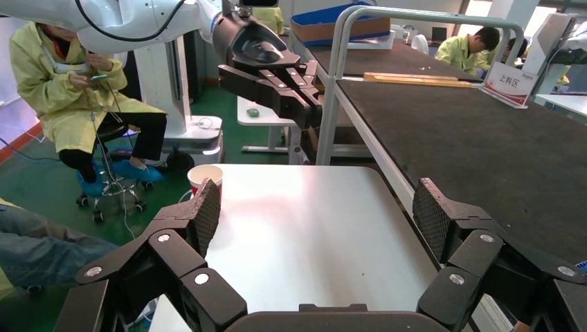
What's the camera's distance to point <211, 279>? 8.2 cm
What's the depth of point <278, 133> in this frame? 266.4 cm
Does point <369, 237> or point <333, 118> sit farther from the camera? Point <333, 118>
